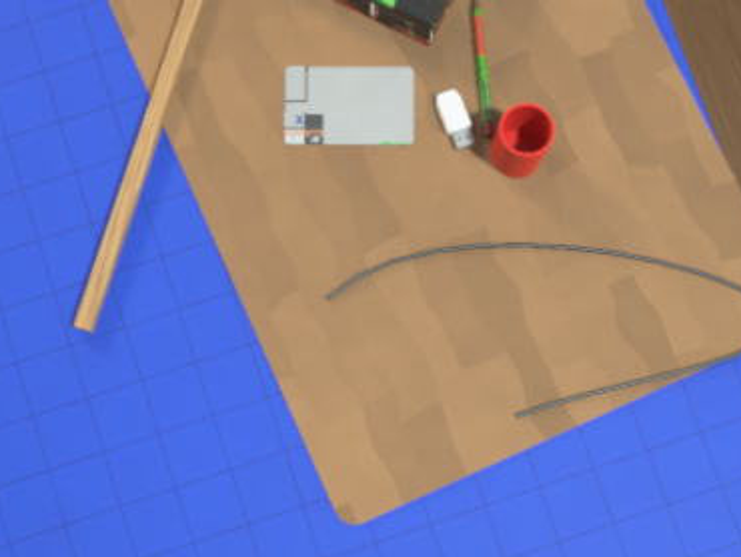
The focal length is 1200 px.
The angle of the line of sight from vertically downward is 13 degrees.
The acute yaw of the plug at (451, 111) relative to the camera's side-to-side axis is 70 degrees.
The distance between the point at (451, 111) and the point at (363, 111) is 2.3 inches.
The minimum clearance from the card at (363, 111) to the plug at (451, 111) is 0.6 inches.
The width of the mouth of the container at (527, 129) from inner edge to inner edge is 1.2 inches.
